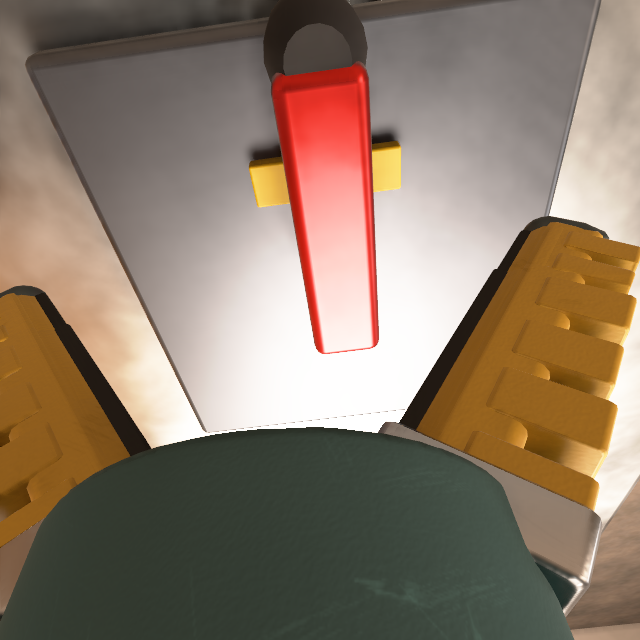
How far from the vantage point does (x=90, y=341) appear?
232 mm

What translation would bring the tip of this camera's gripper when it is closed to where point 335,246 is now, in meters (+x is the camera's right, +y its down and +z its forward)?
(0.013, -0.017, 0.017)

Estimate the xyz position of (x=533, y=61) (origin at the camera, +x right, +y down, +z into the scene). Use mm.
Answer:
(69, -84, 146)

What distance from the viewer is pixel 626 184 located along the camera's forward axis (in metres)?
0.191

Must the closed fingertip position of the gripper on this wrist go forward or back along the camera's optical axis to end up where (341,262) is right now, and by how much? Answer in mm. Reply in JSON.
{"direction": "forward", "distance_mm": 21}

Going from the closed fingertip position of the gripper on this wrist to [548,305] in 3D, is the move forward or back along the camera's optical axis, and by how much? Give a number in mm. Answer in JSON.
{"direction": "back", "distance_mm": 38}

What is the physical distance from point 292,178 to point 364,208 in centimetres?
2.2

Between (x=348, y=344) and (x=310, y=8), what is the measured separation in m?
0.100

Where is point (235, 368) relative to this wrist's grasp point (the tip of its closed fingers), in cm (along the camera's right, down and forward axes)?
(-3.5, 3.0, 11.4)

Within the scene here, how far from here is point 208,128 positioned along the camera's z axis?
15.4 cm

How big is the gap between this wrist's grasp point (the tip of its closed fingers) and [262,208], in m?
0.069

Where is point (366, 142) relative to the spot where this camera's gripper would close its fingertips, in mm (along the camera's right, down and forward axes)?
(20, -40, -2)

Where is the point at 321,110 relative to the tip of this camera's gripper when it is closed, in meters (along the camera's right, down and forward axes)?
(0.009, -0.046, -0.009)

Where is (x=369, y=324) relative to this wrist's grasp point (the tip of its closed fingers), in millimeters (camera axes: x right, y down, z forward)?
(25, 7, 39)

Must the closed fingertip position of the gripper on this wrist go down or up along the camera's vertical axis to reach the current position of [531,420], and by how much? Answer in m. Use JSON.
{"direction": "down", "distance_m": 0.019}

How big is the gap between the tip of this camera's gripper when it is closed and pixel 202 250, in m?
0.081

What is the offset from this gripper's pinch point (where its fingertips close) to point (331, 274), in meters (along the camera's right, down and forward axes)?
(0.012, -0.009, 0.024)

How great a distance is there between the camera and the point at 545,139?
0.535 ft

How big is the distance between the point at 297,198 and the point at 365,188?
19 mm

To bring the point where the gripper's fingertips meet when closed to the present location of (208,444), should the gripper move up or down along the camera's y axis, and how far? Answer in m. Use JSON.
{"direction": "down", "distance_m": 0.018}
